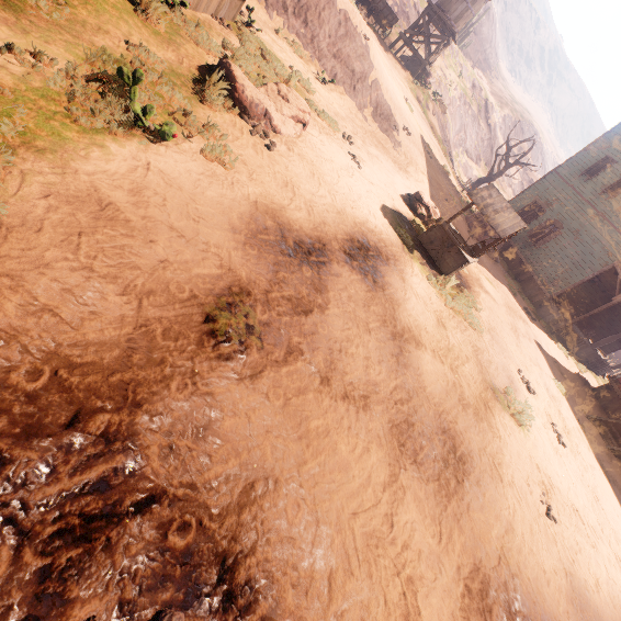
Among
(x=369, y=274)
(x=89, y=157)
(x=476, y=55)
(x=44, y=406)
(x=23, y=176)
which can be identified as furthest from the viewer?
(x=476, y=55)

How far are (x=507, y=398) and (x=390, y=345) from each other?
158 inches

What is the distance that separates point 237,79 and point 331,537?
6988 millimetres

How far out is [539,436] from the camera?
8037 mm

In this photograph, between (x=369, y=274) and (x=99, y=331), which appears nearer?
(x=99, y=331)

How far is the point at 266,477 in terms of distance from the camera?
2.98 m

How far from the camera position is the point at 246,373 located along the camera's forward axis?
3404 millimetres

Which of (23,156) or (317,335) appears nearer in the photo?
(23,156)

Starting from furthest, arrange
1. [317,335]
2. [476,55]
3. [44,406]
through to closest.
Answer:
[476,55], [317,335], [44,406]

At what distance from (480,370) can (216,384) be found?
257 inches

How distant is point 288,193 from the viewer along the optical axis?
6.12 m

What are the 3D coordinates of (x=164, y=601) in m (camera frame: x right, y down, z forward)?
(-0.86, 1.70, 2.12)

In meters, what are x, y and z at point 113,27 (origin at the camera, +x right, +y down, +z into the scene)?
(-2.93, -4.20, 4.98)

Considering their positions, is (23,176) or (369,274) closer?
(23,176)

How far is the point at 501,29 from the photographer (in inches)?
2784

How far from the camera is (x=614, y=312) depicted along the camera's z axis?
19.5 metres

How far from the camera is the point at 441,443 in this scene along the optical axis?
5.15m

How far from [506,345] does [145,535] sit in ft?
35.1

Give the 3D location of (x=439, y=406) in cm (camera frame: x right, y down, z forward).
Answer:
(205, 152, 570)

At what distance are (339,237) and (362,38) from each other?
13487 millimetres

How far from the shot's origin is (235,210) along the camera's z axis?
186 inches

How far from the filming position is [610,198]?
1829 centimetres

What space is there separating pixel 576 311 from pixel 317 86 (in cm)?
1775
